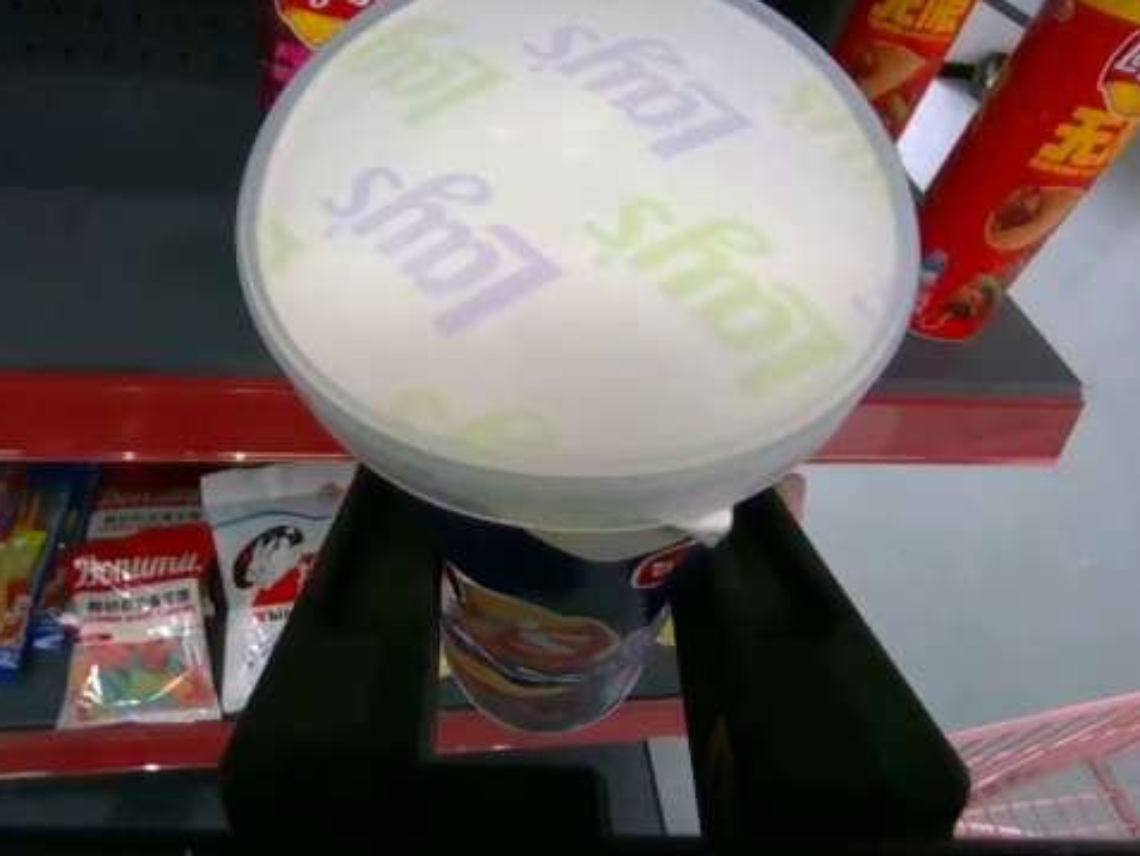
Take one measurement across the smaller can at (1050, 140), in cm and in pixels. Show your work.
Actual size ≈ 6.3 cm
Edges: (990, 91), (1096, 178)
Size in pixels = √((1096 − 990)² + (178 − 91)²) = 137 px
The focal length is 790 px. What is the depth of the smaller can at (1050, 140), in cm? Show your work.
Depth = focal length × actual size / size in pixels = 790 × 6.3 / 137 = 36.3 cm
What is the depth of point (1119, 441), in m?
1.77
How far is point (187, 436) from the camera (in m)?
0.35
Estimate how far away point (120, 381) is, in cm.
34.0
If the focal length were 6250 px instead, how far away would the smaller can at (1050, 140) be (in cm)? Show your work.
Depth = focal length × actual size / size in pixels = 6250 × 6.3 / 137 = 287.4 cm
